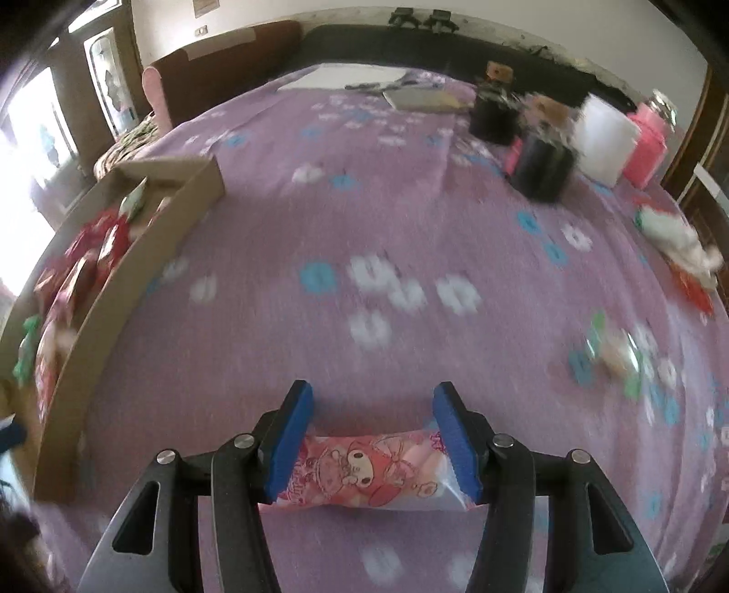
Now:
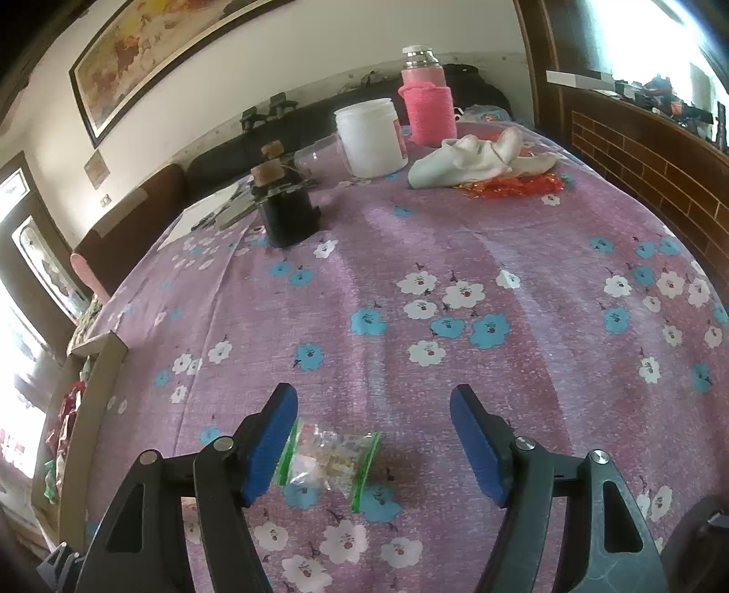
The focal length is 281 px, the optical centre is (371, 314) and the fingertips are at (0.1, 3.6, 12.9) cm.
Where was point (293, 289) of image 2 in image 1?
[552, 264]
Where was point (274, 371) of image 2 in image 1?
[546, 367]
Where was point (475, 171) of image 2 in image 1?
[683, 259]
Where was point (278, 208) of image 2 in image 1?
[548, 151]
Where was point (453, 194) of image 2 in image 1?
[664, 266]
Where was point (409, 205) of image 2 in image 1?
[643, 252]
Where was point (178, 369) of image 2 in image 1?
[365, 280]
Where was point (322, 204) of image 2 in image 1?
[571, 178]
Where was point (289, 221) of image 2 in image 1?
[546, 172]
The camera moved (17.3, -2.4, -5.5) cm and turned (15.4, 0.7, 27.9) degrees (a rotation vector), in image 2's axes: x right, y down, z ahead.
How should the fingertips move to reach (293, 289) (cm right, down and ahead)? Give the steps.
In image 1: (552, 264)
Lens distortion: too large to triangulate
Estimated depth ≈ 23.3 cm
Right of the camera ≈ -6.7 cm
Down from the camera ≈ -2.1 cm
Offset = (right, down, depth) − fingertips = (-6.7, -2.1, 23.3) − (0.1, 3.6, 12.9) = (-6.8, -5.7, 10.4) cm
Between the fingers? no
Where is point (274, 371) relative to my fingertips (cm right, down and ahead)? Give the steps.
In image 1: (546, 367)
Lens distortion: too large to triangulate
Estimated depth ≈ 18.0 cm
Right of the camera ≈ -6.6 cm
Down from the camera ≈ 3.9 cm
Offset = (right, down, depth) − fingertips = (-6.6, 3.9, 18.0) − (0.1, 3.6, 12.9) = (-6.7, 0.3, 5.1) cm
Between the fingers? no
